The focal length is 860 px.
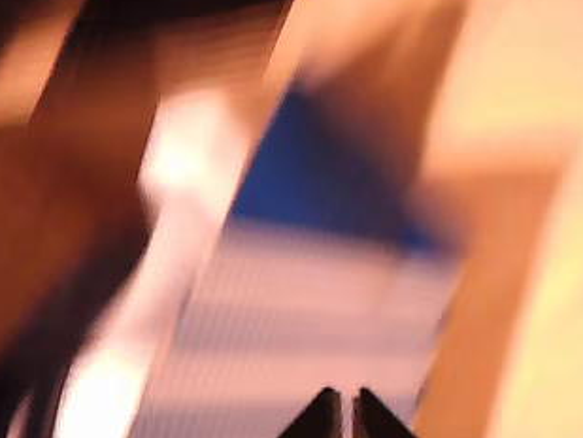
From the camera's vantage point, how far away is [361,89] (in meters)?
0.403

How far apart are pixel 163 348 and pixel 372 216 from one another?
91mm

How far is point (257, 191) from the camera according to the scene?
217 millimetres

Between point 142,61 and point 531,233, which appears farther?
point 142,61

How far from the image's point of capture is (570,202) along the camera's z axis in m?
0.302

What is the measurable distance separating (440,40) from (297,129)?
184mm

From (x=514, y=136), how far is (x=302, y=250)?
138mm

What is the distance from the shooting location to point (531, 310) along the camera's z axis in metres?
0.287

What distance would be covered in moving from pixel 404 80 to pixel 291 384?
20.0cm

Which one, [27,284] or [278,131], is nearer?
[278,131]

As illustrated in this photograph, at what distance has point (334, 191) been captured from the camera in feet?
0.803

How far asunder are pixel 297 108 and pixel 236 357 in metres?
0.068

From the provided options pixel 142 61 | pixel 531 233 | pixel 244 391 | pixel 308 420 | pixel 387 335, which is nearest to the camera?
pixel 308 420

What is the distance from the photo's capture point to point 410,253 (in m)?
0.282

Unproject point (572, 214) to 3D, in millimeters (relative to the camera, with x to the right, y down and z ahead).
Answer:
(99, -2, 299)

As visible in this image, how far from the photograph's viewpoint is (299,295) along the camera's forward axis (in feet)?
0.756

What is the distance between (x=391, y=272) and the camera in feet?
0.893

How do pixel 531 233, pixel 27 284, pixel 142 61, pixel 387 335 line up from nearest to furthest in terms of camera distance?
pixel 387 335 < pixel 531 233 < pixel 27 284 < pixel 142 61

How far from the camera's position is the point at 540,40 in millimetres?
355

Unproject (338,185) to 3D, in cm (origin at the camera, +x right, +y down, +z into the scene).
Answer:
(1.4, -1.0, 24.7)

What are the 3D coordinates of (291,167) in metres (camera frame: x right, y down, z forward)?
(0.000, -0.014, 0.228)

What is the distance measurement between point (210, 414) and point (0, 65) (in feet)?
1.689
